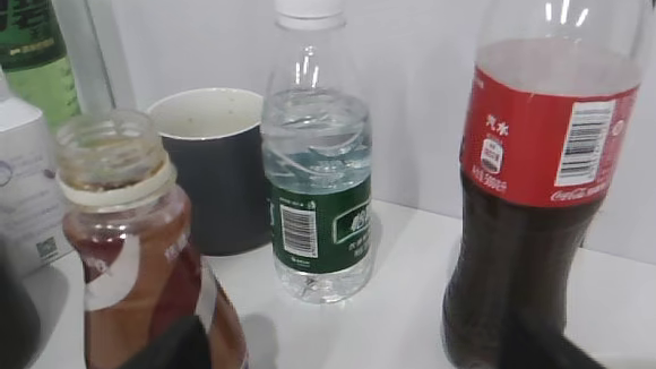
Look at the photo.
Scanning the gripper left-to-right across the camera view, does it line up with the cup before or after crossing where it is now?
before
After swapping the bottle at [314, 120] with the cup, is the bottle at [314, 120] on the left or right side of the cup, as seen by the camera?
left
